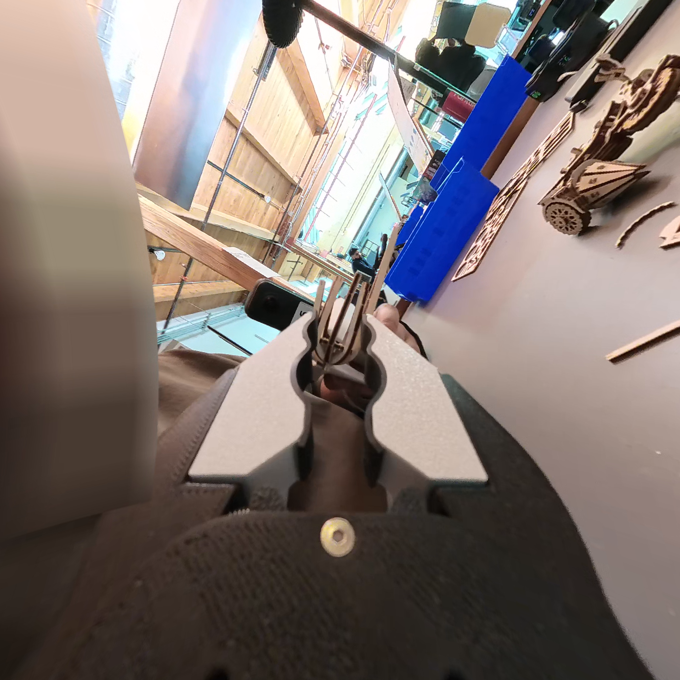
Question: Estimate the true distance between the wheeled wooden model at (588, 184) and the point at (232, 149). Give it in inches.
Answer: 163.6 inches.

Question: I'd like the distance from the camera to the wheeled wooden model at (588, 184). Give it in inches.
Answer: 8.7 inches.

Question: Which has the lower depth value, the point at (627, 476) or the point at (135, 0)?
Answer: The point at (627, 476).

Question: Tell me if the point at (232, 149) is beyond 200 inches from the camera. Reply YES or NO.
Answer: NO.

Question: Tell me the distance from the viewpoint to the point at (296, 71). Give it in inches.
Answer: 170.7 inches.

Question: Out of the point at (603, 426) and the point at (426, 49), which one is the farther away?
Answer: The point at (426, 49).

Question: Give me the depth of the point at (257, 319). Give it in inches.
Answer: 11.7 inches.

